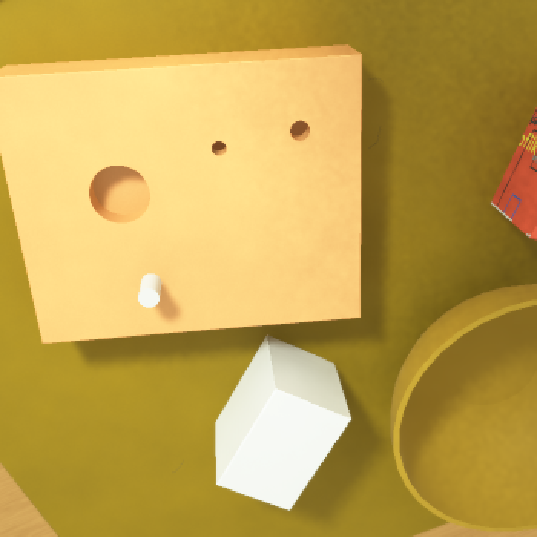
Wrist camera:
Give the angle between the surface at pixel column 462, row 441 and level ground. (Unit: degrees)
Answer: 45°.
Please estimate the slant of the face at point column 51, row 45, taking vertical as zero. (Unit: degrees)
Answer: 90°.
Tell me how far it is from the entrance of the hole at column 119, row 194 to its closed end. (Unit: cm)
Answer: 1.2cm.
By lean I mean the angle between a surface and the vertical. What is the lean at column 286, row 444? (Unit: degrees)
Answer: 90°.
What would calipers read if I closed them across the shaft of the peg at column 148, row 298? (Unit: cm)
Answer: 1.0cm.
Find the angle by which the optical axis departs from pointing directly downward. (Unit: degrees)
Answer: 24°.
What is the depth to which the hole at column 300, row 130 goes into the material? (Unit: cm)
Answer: 1.0cm.
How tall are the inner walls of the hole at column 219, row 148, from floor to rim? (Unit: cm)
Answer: 0.9cm.
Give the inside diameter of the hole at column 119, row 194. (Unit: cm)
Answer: 2.7cm.
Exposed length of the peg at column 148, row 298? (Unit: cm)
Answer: 1.7cm.
